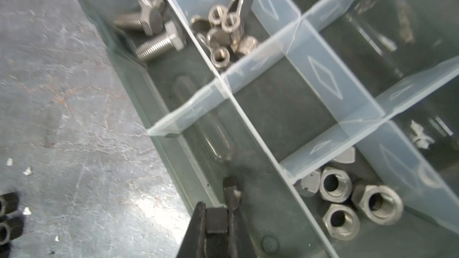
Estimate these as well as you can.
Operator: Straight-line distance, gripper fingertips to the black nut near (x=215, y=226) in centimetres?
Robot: 1.7 cm
